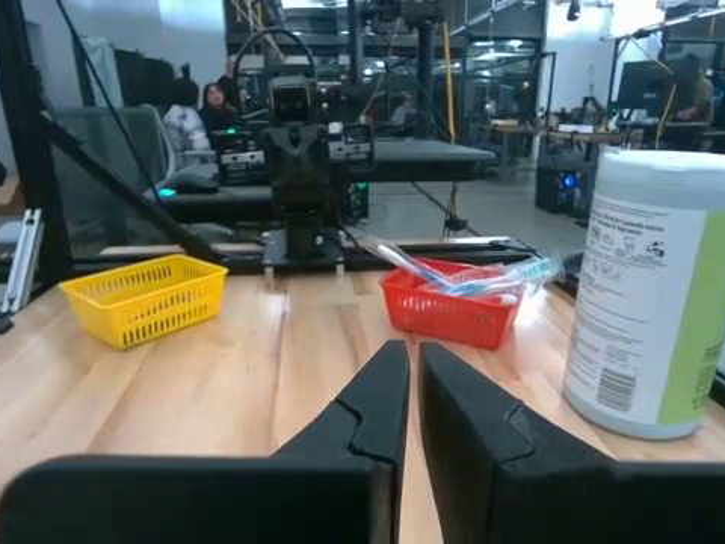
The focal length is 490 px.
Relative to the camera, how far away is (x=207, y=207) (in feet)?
3.370

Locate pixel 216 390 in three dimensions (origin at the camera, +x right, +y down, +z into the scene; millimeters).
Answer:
(-132, 108, 446)

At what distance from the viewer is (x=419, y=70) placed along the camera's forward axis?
54.76 inches

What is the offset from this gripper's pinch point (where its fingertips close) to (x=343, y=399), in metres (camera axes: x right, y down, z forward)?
(-0.016, 0.000, -0.034)

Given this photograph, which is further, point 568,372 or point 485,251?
point 485,251

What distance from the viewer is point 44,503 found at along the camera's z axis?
3.6 cm

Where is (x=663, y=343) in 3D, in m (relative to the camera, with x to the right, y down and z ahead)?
(0.219, 0.052, 0.347)

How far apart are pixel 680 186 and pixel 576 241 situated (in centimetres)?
406.1

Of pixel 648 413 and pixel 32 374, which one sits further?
pixel 32 374

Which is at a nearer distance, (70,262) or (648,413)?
(648,413)

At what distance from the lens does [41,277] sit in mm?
698

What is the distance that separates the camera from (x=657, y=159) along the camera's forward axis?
0.338m

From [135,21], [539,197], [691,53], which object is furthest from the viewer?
[539,197]

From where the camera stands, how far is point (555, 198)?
5.268 m

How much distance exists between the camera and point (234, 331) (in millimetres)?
563

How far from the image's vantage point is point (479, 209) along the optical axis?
17.053ft

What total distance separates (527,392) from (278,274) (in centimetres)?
42.7

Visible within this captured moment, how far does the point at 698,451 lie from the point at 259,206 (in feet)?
2.880

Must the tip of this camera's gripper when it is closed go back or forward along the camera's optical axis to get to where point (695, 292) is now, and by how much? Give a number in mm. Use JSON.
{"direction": "forward", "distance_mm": 223}

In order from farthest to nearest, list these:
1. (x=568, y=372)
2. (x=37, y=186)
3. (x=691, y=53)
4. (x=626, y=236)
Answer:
(x=691, y=53), (x=37, y=186), (x=568, y=372), (x=626, y=236)

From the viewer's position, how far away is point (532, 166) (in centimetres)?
577.1

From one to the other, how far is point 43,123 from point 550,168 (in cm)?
528.8

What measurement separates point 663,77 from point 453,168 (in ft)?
13.678

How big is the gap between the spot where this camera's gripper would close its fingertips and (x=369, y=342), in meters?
0.431

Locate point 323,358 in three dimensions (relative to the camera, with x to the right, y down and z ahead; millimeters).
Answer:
(-39, 89, 500)

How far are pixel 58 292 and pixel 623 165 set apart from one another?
2.324ft

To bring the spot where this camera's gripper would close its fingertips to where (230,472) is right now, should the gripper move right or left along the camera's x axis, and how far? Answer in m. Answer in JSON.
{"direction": "left", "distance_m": 0.022}
